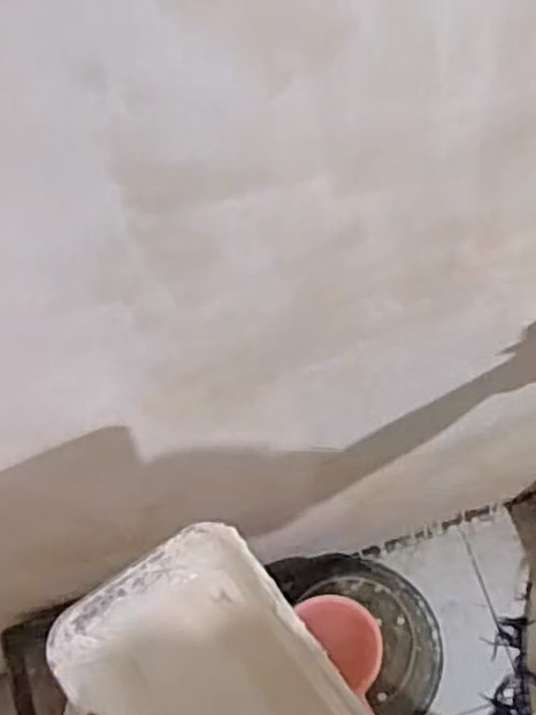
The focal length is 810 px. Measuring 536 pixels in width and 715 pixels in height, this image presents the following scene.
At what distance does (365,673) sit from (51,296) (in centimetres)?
69.4

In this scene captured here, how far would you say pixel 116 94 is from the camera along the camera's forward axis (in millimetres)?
374

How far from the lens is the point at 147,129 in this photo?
0.40 meters

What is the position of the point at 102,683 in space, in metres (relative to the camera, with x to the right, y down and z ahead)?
(-0.088, 0.179, 0.446)

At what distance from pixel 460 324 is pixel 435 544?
2.532 ft

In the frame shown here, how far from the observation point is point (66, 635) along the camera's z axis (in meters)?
0.45

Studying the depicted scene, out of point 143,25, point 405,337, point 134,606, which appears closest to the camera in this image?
point 143,25

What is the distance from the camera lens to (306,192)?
462mm

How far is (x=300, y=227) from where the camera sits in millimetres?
491

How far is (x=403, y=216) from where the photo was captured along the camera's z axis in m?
0.51

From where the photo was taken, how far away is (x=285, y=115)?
1.334 ft

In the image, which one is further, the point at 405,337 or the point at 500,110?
the point at 405,337

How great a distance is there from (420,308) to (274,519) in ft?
1.54

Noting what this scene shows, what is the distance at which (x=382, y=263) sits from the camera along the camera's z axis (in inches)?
21.72

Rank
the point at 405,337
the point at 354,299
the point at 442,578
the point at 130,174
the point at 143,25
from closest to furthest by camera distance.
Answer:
the point at 143,25
the point at 130,174
the point at 354,299
the point at 405,337
the point at 442,578

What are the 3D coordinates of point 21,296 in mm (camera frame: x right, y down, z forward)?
(-135, -32, 487)

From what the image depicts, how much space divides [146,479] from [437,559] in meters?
0.69

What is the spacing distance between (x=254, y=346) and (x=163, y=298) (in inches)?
4.33

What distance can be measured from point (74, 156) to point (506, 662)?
1.15m

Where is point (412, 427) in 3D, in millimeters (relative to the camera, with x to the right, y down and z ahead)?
(159, 77, 868)

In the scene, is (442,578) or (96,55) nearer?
(96,55)

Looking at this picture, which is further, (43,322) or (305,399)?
(305,399)

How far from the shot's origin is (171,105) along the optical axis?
1.267 ft
